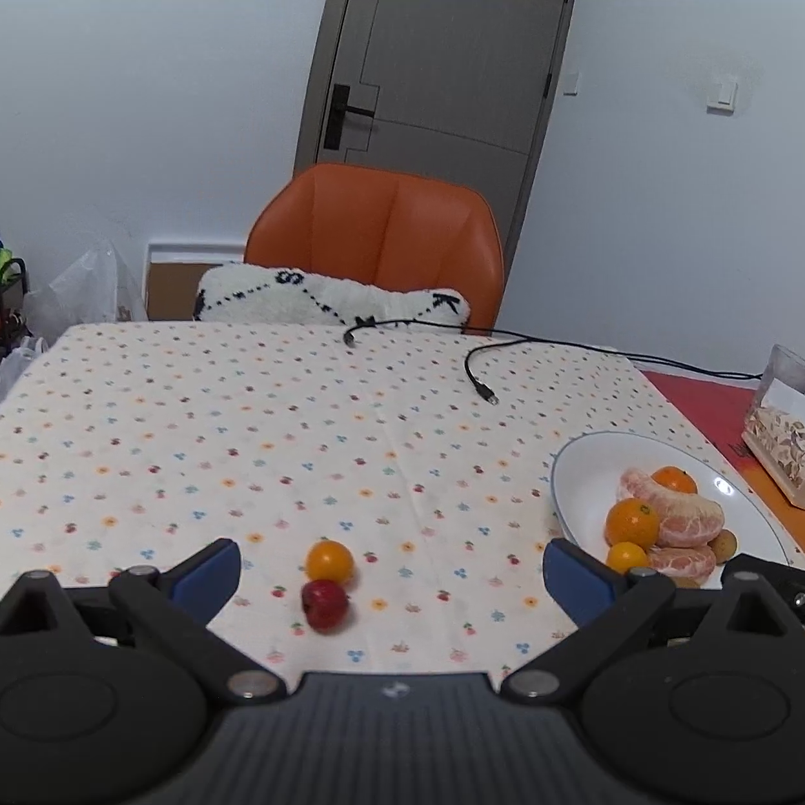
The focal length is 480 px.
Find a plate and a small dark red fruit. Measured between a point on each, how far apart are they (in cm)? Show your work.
Plate: pixel (587, 468), depth: about 33.6 cm
Small dark red fruit: pixel (326, 602), depth: about 21.4 cm
Offset across the image: about 18.3 cm
Depth offset = 33.6 - 21.4 = 12.2 cm
Total distance = sqrt(offset across the image^2 + depth offset^2) = sqrt(18.3^2 + 12.2^2) = 22.0 cm
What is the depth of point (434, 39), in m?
1.24
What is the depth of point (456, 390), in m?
0.46
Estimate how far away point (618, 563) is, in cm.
26.4
